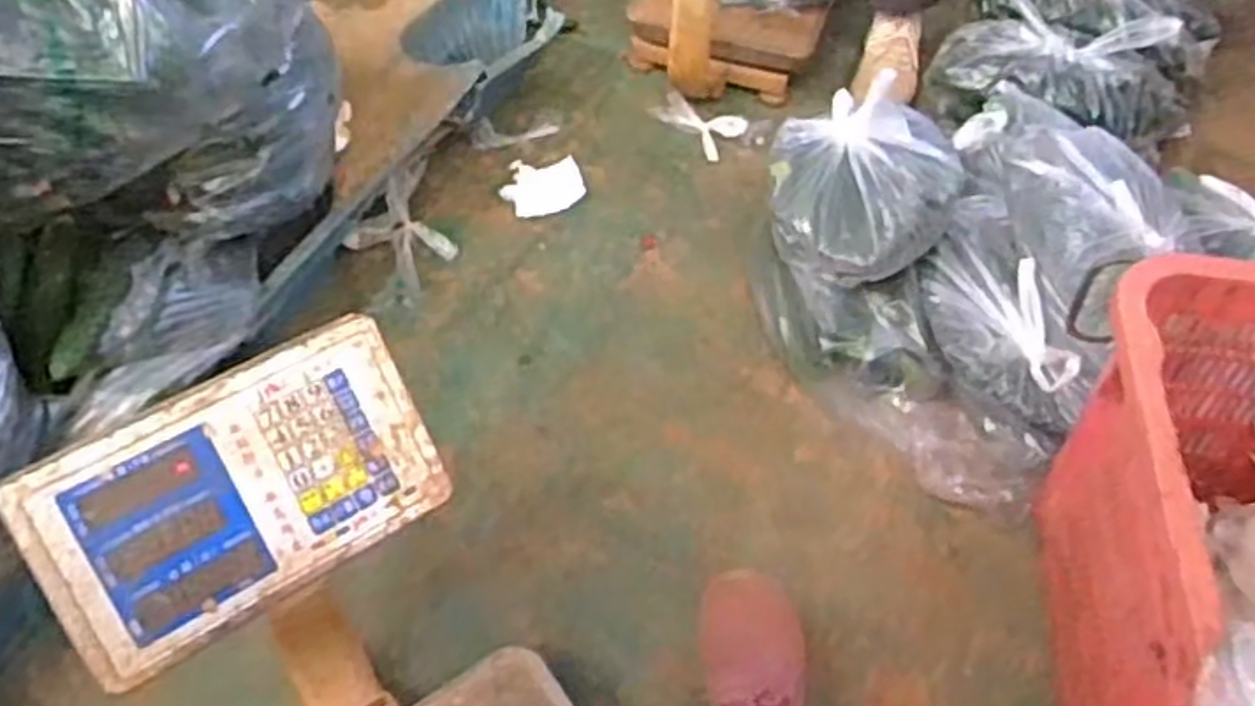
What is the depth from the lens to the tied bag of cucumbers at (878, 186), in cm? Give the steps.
Edge pixels: (880, 84), (880, 282)
Real span parallel to the image plane ~ 22.8 cm
Span in the image = 282 - 84 = 198 px
Focal length ~ 990 px
Distance = focal length * real span / span in the image = 990 * 22.8 / 198 = 114.0 cm
